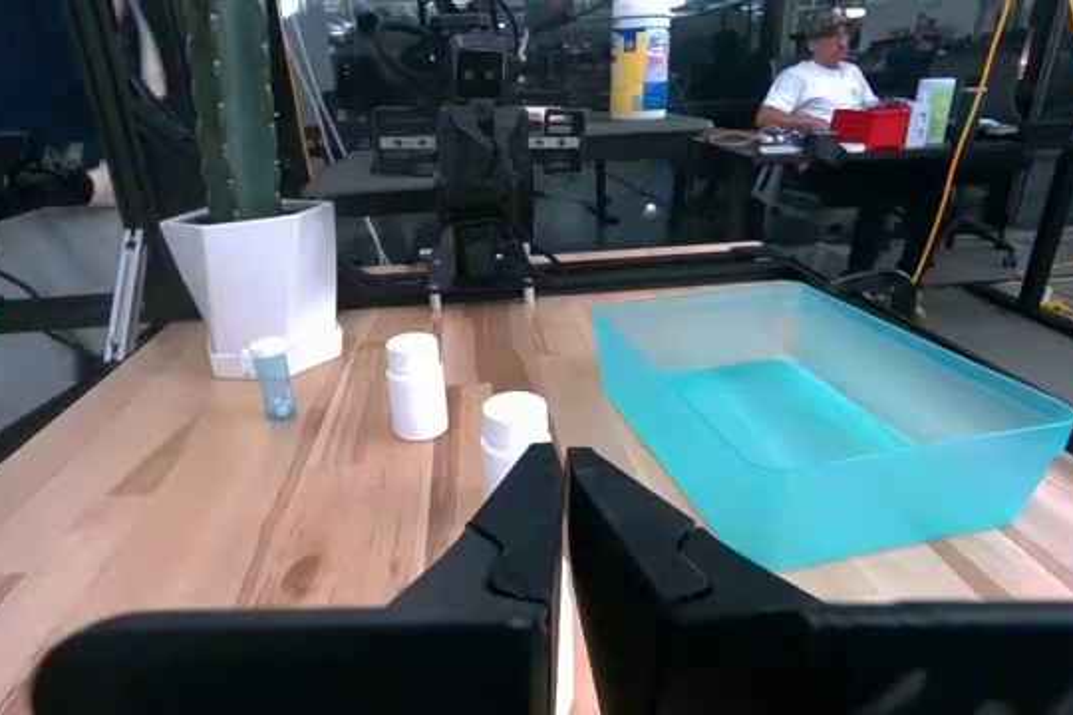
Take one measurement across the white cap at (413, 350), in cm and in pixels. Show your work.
Actual size: about 3.5 cm
Edges: (388, 354), (438, 348)
Size in the image = sqrt((438 - 388)^2 + (354 - 348)^2) = 50 px
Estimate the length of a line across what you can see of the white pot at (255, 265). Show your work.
Actual size: about 12.2 cm
Edges: (194, 297), (334, 283)
Size in the image = sqrt((334 - 194)^2 + (297 - 283)^2) = 141 px
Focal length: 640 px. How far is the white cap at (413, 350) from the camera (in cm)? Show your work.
Depth = focal length * actual size / size in the image = 640 * 3.5 / 50 = 44.8 cm
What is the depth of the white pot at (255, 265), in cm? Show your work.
Depth = focal length * actual size / size in the image = 640 * 12.2 / 141 = 55.4 cm
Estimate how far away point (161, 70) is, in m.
0.692
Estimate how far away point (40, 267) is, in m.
0.774
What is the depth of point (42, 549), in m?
0.376
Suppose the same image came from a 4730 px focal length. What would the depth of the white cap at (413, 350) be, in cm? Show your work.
Depth = focal length * actual size / size in the image = 4730 * 3.5 / 50 = 331.1 cm
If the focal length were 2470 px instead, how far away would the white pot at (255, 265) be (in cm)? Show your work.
Depth = focal length * actual size / size in the image = 2470 * 12.2 / 141 = 213.7 cm
